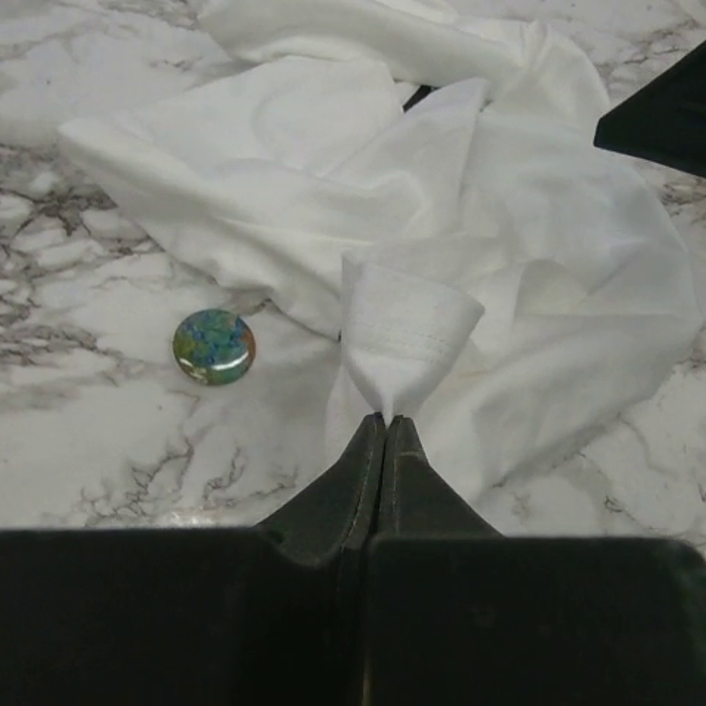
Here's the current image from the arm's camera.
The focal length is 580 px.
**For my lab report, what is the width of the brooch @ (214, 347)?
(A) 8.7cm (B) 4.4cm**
(B) 4.4cm

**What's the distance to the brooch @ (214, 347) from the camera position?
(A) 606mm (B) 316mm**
(B) 316mm

